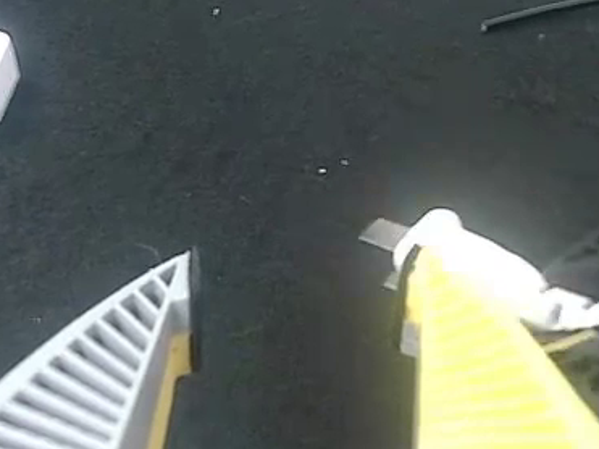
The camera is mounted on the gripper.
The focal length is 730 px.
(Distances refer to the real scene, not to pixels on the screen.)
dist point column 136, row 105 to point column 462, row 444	8.1 inches
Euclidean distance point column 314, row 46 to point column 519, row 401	8.9 inches
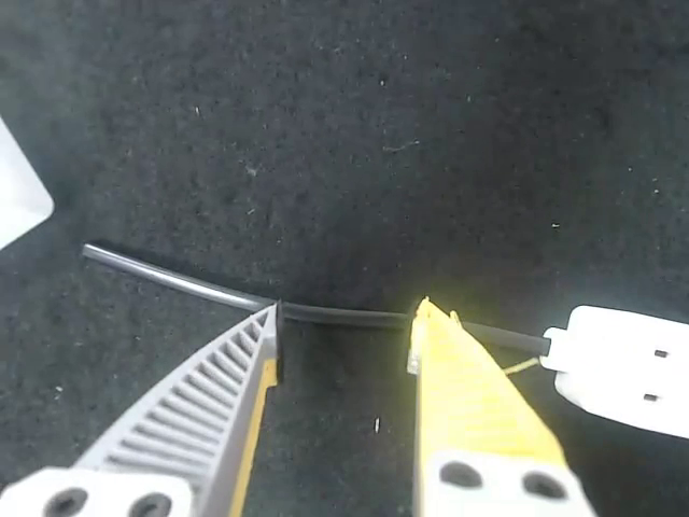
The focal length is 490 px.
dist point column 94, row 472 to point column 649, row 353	5.2 inches
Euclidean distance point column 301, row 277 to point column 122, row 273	2.0 inches
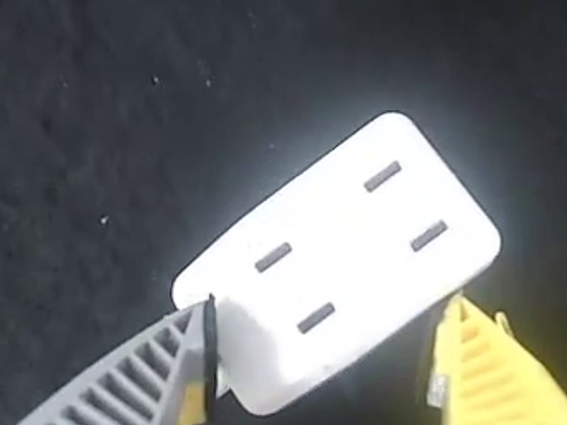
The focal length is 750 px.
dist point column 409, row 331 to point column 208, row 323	1.7 inches
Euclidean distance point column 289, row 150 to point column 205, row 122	0.7 inches
